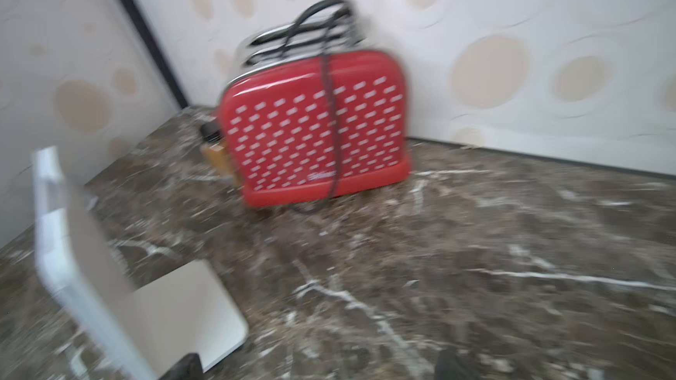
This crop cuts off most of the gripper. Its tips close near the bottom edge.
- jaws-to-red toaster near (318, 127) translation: 2 millimetres left, 37 millimetres up, 280 millimetres forward.
